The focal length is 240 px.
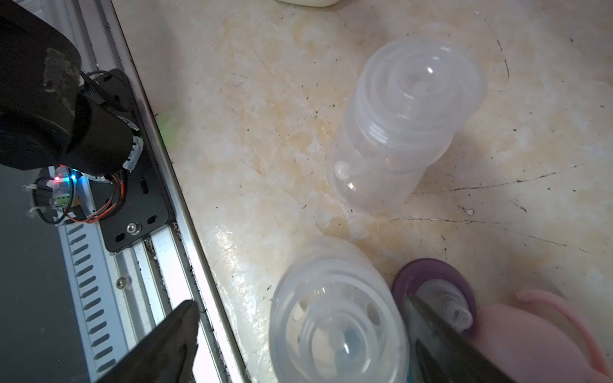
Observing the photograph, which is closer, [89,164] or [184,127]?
[89,164]

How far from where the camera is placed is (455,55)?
106 mm

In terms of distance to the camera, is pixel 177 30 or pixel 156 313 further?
pixel 177 30

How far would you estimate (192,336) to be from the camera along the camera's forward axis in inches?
3.69

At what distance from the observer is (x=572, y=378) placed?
0.16m

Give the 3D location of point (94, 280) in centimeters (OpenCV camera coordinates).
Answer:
(-21.1, 8.2, 23.2)

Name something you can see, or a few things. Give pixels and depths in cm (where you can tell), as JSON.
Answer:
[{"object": "clear plastic bottle", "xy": [407, 121]}, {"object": "aluminium rail", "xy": [179, 195], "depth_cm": 25.0}]

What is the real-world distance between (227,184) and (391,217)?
0.17m

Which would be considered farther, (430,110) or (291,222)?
(291,222)

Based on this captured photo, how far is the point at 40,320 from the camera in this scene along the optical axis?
225 millimetres

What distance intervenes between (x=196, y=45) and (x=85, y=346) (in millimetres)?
322

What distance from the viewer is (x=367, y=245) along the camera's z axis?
0.753ft

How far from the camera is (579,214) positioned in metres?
0.23

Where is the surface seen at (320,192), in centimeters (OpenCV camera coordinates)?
(1.5, 0.0, 24.2)

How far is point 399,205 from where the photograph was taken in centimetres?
23.5

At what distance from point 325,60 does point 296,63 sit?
0.04m

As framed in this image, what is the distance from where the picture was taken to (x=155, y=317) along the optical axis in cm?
22.4

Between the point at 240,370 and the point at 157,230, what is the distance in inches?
5.77
